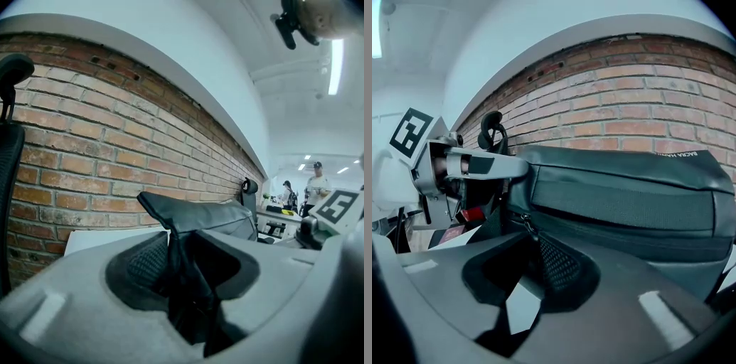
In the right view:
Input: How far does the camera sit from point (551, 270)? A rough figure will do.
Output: 8 cm
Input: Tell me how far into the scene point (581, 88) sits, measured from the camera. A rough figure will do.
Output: 36 cm
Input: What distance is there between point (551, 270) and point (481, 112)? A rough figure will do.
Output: 117 cm
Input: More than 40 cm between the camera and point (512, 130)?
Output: Yes
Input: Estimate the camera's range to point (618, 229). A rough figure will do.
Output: 11 cm
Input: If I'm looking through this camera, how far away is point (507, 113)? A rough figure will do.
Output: 59 cm
